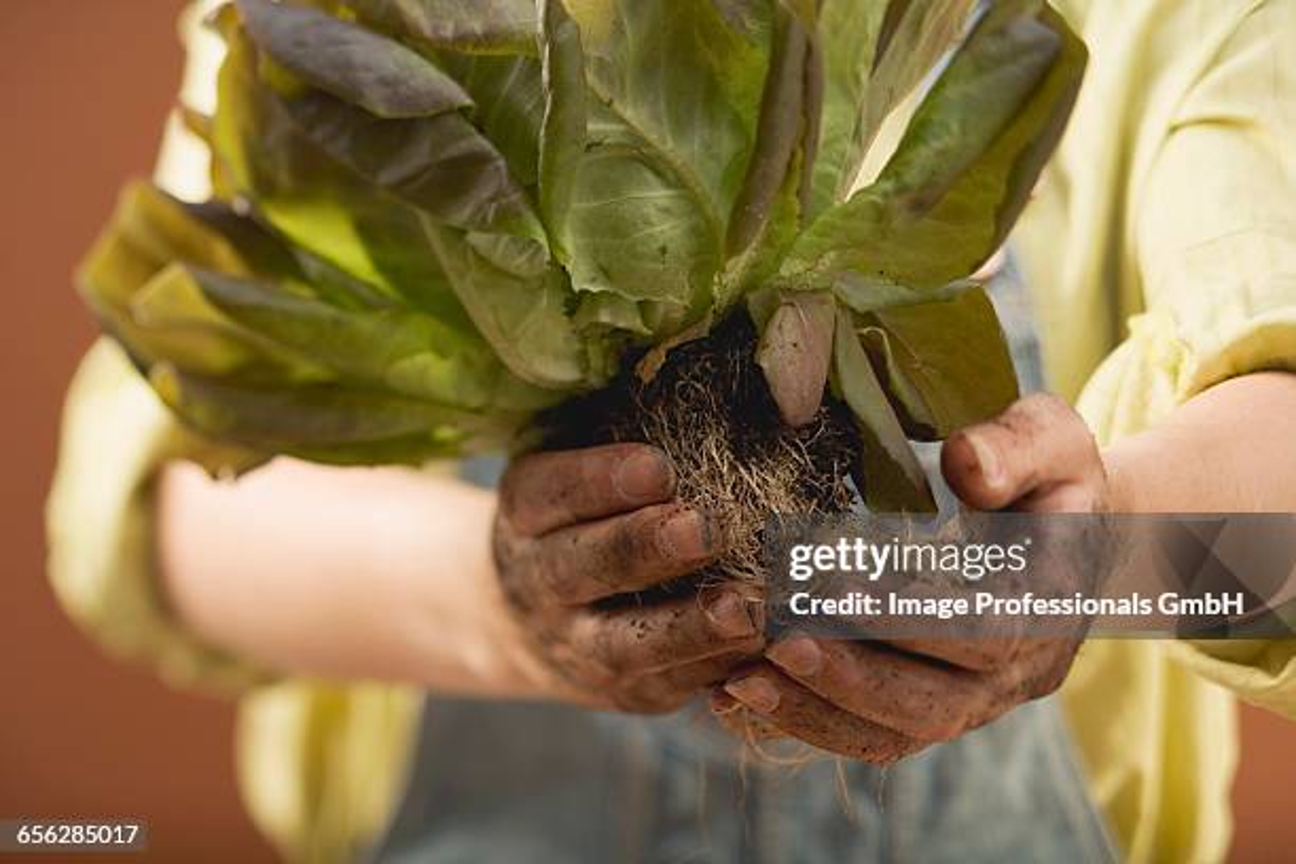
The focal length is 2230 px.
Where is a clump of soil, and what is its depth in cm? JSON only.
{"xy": [725, 441], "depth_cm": 62.3}
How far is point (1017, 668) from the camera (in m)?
0.626
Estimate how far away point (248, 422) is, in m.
0.628
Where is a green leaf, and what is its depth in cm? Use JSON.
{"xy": [371, 344], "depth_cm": 62.9}
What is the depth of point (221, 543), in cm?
88.9
